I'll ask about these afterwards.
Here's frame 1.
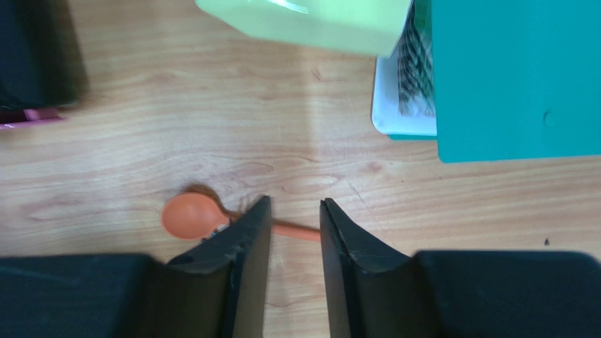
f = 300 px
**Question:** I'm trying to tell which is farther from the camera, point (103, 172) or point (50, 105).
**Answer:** point (103, 172)

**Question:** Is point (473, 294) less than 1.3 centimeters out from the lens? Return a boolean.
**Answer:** false

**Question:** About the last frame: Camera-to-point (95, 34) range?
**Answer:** around 21.2 centimeters

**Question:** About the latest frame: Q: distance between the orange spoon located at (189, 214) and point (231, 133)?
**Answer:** around 7.2 centimeters

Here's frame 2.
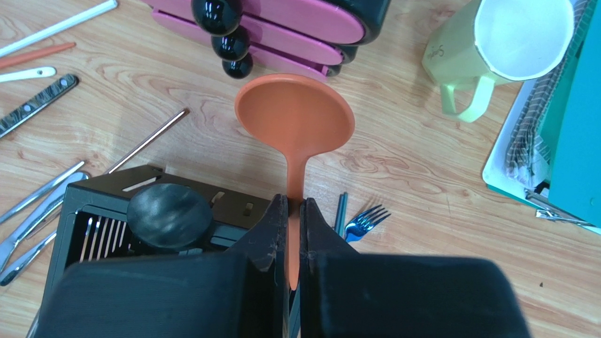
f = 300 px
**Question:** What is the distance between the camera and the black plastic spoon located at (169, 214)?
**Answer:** around 18.5 centimeters

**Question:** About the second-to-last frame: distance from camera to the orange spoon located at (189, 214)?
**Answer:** around 23.6 centimeters

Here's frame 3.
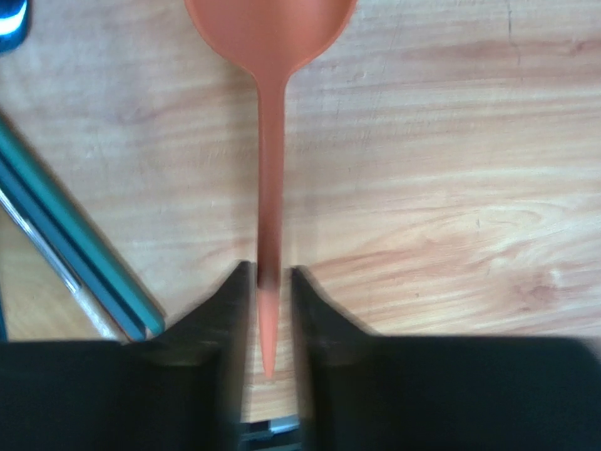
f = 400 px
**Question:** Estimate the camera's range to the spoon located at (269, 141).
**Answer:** around 13.2 centimeters

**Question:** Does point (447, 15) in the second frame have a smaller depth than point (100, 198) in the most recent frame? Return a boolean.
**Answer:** false

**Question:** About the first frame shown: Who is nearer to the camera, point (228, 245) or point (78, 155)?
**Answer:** point (228, 245)

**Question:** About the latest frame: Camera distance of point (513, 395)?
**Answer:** around 3.3 centimeters

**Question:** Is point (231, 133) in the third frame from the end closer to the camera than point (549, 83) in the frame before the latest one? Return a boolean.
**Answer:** true

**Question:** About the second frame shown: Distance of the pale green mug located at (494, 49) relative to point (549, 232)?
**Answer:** around 28.1 centimeters

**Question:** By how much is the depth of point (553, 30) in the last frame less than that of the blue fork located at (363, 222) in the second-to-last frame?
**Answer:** 22.9 centimeters

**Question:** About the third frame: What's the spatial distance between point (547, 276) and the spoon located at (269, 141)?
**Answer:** around 18.8 centimeters

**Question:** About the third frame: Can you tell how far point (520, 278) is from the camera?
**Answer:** around 23.0 centimeters

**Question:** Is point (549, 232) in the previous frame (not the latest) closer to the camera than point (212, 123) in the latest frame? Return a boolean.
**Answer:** false

